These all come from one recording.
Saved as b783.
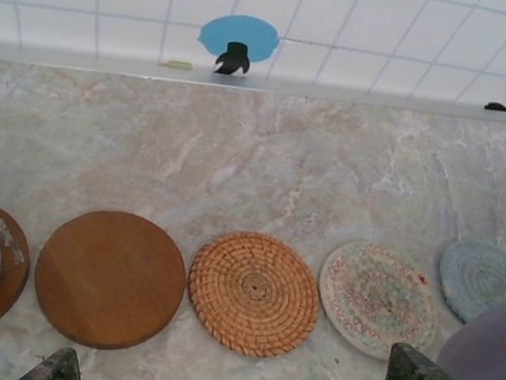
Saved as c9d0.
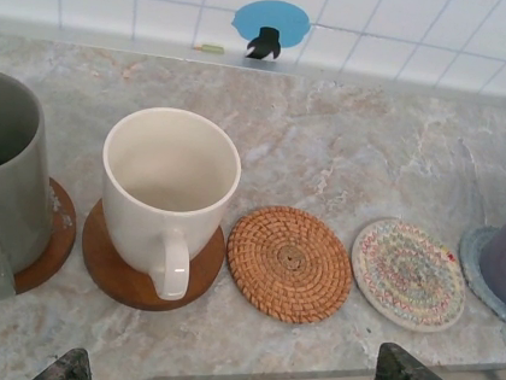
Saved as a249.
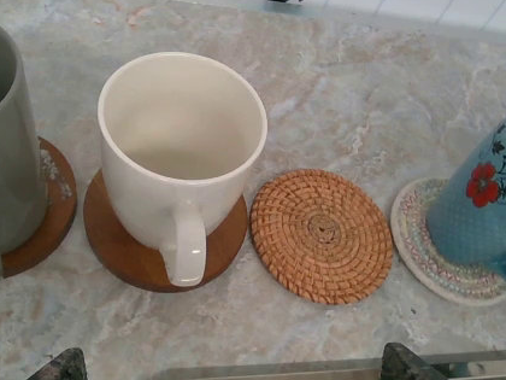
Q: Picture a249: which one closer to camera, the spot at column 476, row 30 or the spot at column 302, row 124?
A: The spot at column 302, row 124.
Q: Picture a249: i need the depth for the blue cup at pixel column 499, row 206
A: Approx. 28.7cm.
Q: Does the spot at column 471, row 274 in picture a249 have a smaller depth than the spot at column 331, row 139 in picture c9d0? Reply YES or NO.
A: YES.
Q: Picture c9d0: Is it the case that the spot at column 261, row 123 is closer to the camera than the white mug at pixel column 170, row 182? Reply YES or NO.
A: NO.
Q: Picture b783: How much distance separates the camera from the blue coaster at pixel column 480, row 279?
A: Approx. 44.8cm.
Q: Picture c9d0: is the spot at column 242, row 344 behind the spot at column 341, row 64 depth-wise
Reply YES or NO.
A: NO.
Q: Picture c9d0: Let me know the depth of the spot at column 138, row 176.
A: Approx. 32.1cm.
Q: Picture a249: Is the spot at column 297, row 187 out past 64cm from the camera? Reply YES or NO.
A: NO.
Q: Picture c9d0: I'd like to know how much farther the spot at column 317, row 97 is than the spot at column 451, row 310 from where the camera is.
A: Approx. 13.8cm.
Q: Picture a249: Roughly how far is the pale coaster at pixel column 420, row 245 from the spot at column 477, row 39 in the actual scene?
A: Approx. 32.7cm.
